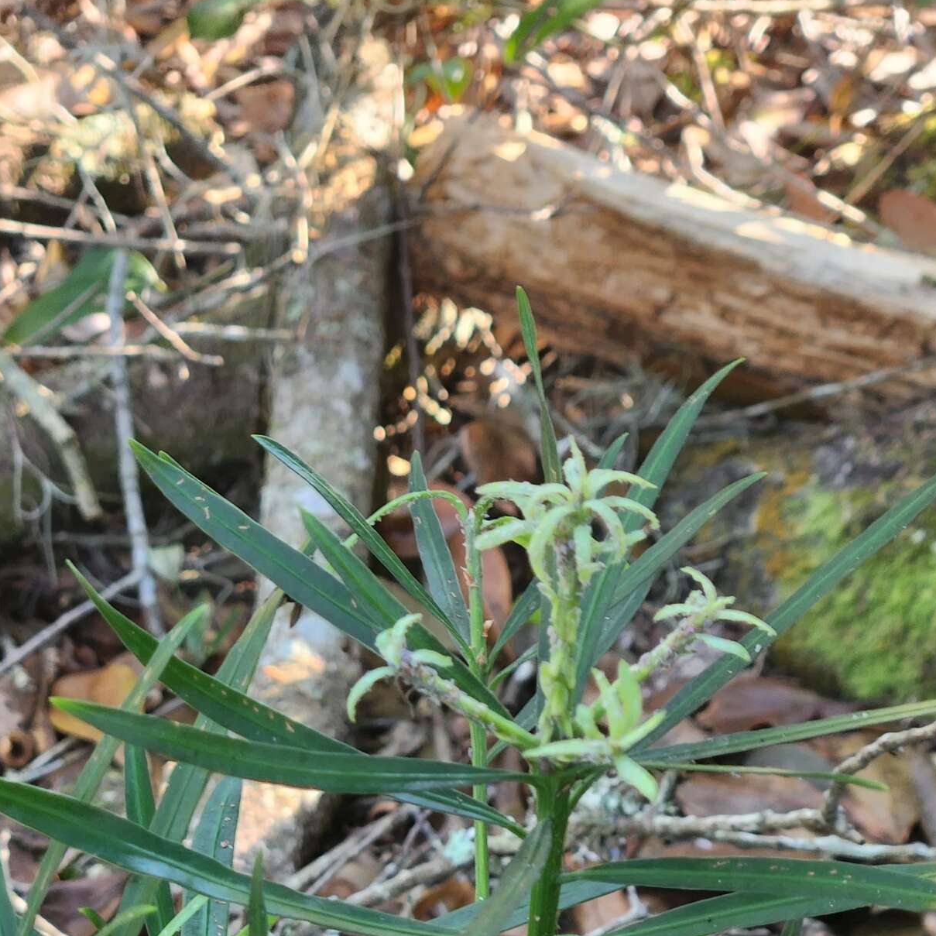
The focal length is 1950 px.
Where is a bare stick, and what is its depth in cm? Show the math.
Location: (125, 449)
Opposite edges: (115, 252), (153, 633)
Size in the image = √((153 - 115)² + (633 - 252)²) = 383 px
Actual size ≈ 19.9 cm
Depth = focal length · actual size / size in the image = 1950 · 19.9 / 383 = 101.3 cm
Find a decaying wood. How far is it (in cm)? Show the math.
Location: (328, 435)
Opposite edges: (277, 872), (372, 42)
Size in the image = √((372 - 277)² + (872 - 42)²) = 835 px
Actual size ≈ 47.2 cm
Depth = focal length · actual size / size in the image = 1950 · 47.2 / 835 = 110.2 cm
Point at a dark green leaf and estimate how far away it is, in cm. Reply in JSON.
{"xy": [804, 885], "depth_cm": 43.5}
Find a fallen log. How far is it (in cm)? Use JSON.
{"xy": [694, 270], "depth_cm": 108.9}
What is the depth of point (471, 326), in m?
1.174
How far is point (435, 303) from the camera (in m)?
1.183
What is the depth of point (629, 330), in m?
1.128
